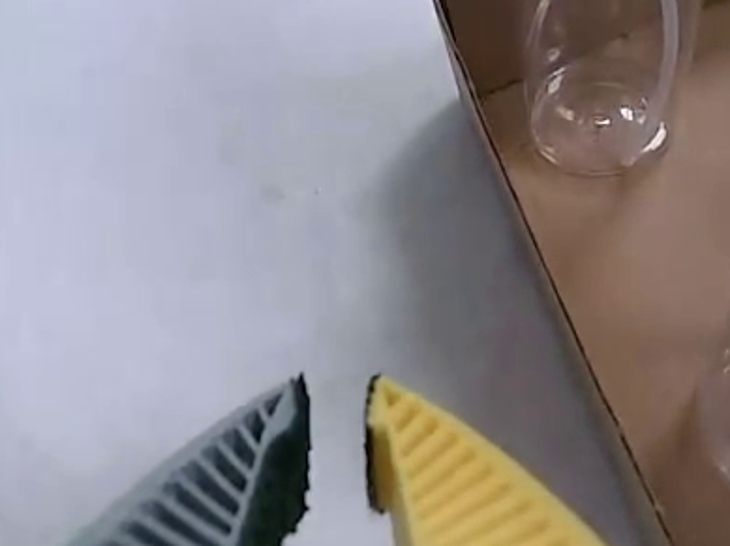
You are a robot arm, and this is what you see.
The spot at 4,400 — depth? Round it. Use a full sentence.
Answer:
Judging by eye, the spot at 4,400 is 0.23 m from the camera.
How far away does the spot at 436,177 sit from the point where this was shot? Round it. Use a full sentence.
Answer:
Seen from the camera, the spot at 436,177 lies at a depth of 0.24 m.
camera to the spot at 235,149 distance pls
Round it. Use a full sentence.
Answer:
Along the camera's viewing axis, the spot at 235,149 is 0.25 m out.
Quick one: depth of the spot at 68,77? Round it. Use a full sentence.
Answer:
The spot at 68,77 sits 0.27 m from the camera.
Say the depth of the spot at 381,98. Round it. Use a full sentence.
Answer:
The spot at 381,98 has a depth from the camera of 0.25 m.
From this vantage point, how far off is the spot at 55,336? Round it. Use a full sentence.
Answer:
From where the picture was taken, the spot at 55,336 is about 0.24 m away.
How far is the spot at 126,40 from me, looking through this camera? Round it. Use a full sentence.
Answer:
The spot at 126,40 is at a depth of 0.27 m.
